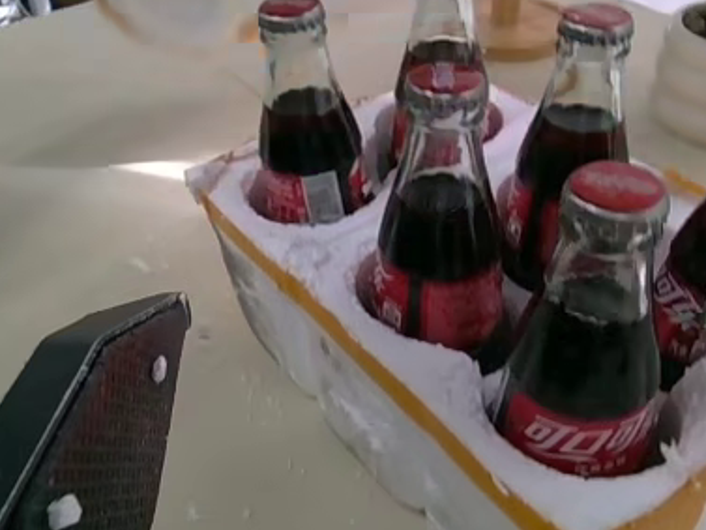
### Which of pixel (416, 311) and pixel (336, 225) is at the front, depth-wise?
pixel (416, 311)

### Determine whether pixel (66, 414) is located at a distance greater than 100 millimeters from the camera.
no

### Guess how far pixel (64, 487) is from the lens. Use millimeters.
64 millimeters

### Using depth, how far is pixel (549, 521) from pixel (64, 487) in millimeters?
169 millimeters

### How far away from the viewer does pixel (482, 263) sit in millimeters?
265 millimeters

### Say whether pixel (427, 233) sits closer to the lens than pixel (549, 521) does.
no

